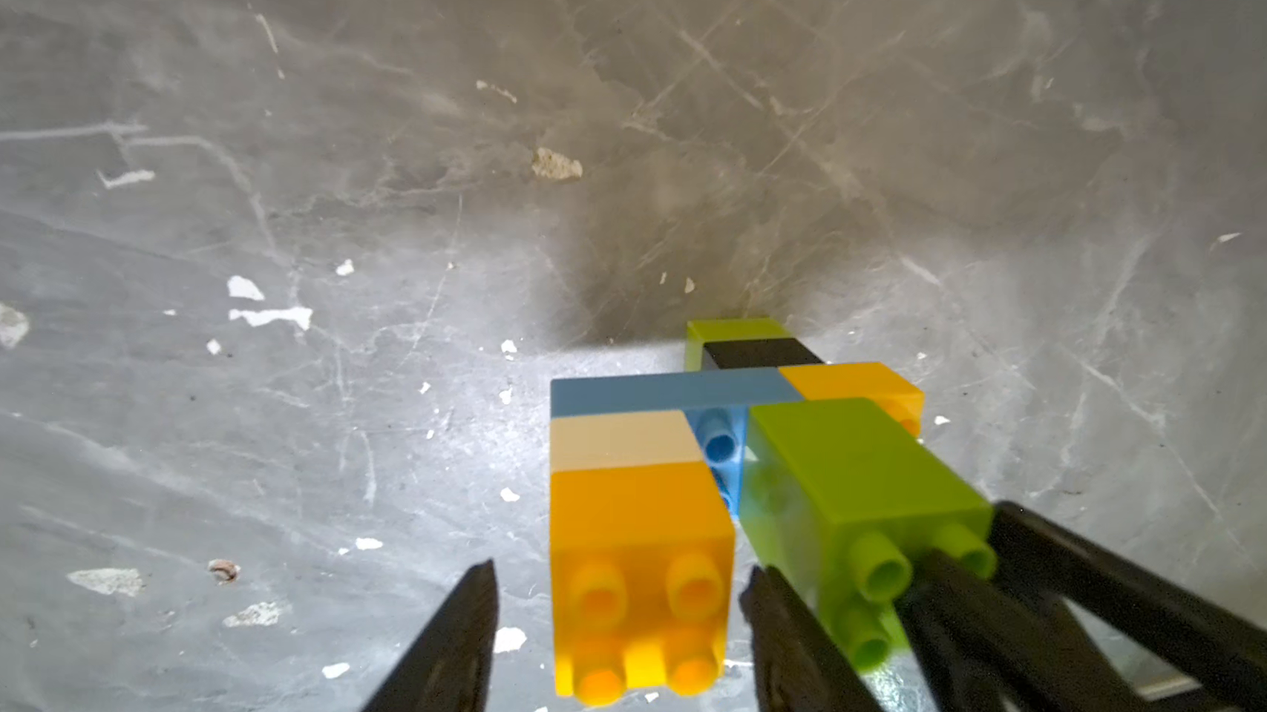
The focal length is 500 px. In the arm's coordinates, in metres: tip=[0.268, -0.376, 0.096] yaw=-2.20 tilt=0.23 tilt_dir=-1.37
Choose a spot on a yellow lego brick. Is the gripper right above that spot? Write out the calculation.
Yellow lego brick: pixel (643, 532)
Where the gripper would land: (614, 598)
Offset right in the picture ≈ 0.005 m
Offset up in the picture ≈ 0.016 m
Picture right, in the arm's axes = (cos(yaw), sin(yaw)) = (cos(-2.20), sin(-2.20)) = (-0.589, -0.808)
Picture up, in the arm's axes = (-sin(yaw), cos(yaw)) = (0.808, -0.589)
Move = offset right × picture right + offset up × picture up = 0.005 × (-0.589, -0.808) + 0.016 × (0.808, -0.589) = (0.010, -0.013) m
New position = tip + move = (0.268, -0.376) + (0.010, -0.013) = (0.278, -0.389) m
Length of the move = √(0.010² + (-0.013)²) = 0.016 m
Lined up (within 0.02 m)? 0.016 < 0.02, so yes
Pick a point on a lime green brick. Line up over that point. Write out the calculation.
Lime green brick: pixel (732, 328)
Where the gripper would land: (614, 598)
Offset right in the picture ≈ 0.053 m
Offset up in the picture ≈ 0.022 m
Picture right, in the arm's axes = (cos(yaw), sin(yaw)) = (cos(-2.20), sin(-2.20)) = (-0.589, -0.808)
Picture up, in the arm's axes = (-sin(yaw), cos(yaw)) = (0.808, -0.589)
Move = offset right × picture right + offset up × picture up = 0.053 × (-0.589, -0.808) + 0.022 × (0.808, -0.589) = (-0.013, -0.056) m
New position = tip + move = (0.268, -0.376) + (-0.013, -0.056) = (0.255, -0.432) m
Length of the move = √((-0.013)² + (-0.056)²) = 0.057 m
Already lined up (within 0.02 m)? 0.057 ≥ 0.02, so no
